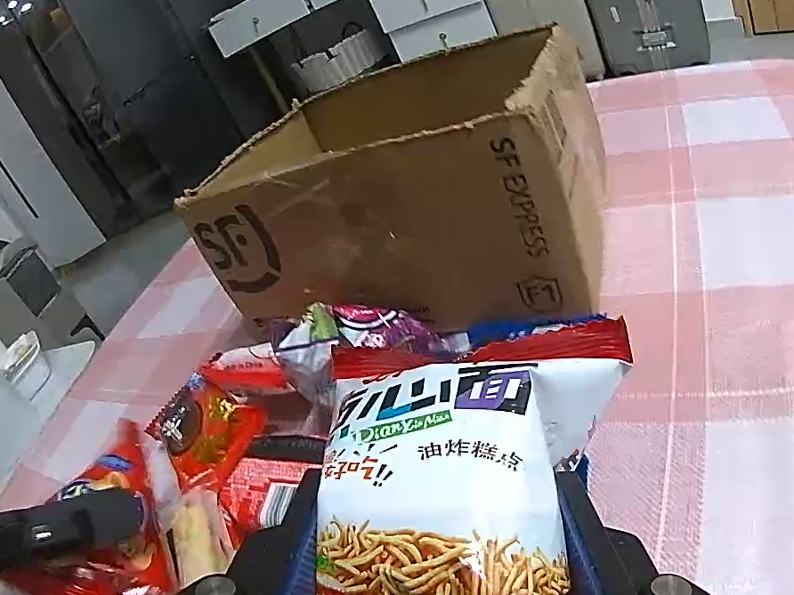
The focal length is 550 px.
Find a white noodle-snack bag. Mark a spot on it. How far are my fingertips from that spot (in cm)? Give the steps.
Where the fingertips would meet: pixel (442, 504), depth ~ 12.9 cm
White noodle-snack bag: pixel (441, 561), depth ~ 8.0 cm
Forward = object depth - fingertip depth = 8.0 - 12.9 = -4.9 cm
Right of the fingertips ~ 0.0 cm
Down from the fingertips ~ -0.4 cm
Straight-line distance = sqrt(forward**2 + right**2 + down**2) = sqrt((-4.9)**2 + 0.0**2 + (-0.4)**2) = 4.9 cm
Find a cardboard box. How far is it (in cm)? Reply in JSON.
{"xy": [437, 188], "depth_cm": 20.7}
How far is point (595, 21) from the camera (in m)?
1.457
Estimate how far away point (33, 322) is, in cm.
121.7
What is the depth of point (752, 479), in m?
0.158
